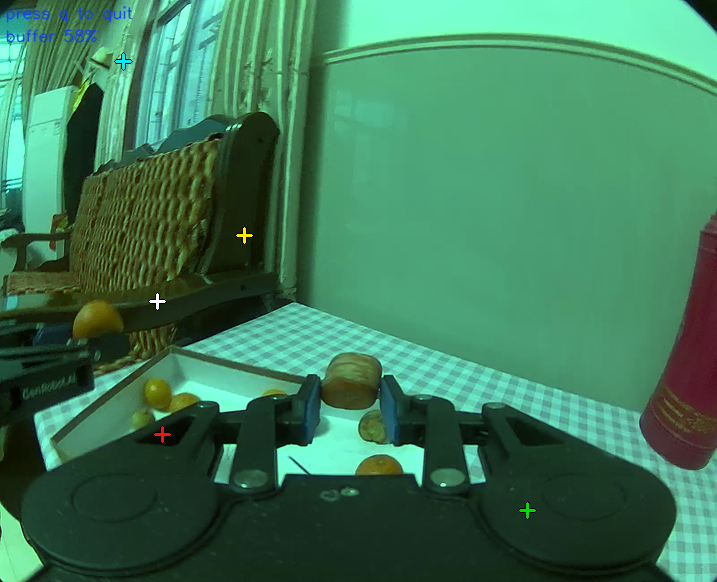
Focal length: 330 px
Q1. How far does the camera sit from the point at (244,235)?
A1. 63.0cm

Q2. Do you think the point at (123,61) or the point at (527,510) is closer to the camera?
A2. the point at (527,510)

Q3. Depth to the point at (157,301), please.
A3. 44.6cm

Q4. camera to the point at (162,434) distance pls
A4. 7.2cm

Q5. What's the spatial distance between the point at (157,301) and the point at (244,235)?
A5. 24.2cm

